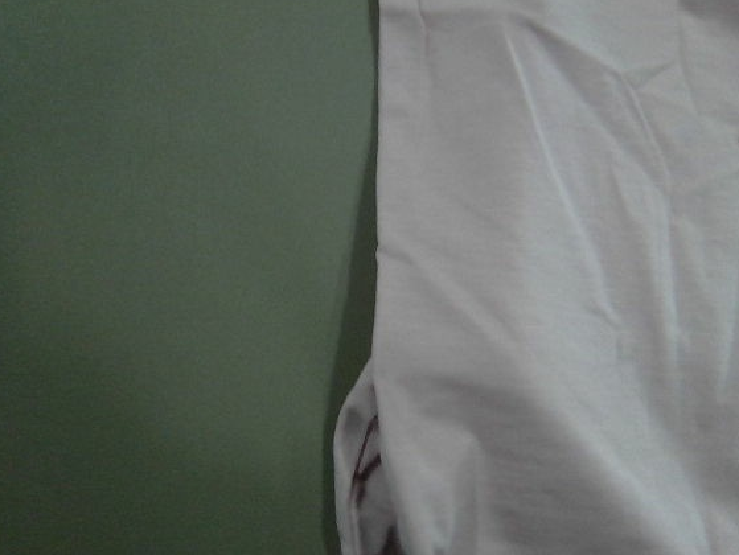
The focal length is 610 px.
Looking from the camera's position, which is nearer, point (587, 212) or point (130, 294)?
point (130, 294)

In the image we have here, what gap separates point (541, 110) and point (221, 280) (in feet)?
0.37

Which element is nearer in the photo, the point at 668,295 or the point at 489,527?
the point at 489,527

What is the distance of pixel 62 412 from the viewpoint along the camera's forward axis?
6.20 inches

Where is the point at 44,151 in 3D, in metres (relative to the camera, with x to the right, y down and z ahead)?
(-0.089, -0.035, 0.171)

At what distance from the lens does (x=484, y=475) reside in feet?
0.54

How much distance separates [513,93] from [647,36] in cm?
5.4

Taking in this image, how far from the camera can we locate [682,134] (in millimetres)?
198

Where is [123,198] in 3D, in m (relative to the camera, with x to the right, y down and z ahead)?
(-0.067, -0.022, 0.171)

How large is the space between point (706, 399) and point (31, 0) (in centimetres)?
22.9

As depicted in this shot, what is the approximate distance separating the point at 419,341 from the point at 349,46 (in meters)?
0.09

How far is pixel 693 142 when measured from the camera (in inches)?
7.79

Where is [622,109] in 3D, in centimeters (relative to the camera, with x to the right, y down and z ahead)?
(8.2, -5.5, 19.8)

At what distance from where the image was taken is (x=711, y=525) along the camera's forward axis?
0.17m

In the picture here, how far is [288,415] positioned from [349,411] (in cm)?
1.6

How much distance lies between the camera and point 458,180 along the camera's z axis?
0.603 feet

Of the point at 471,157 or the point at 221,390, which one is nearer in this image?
the point at 221,390

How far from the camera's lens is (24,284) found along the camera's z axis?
0.535 ft

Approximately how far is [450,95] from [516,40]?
0.102ft

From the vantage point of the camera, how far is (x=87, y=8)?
18.2 centimetres

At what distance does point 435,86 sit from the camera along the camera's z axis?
19.1 centimetres
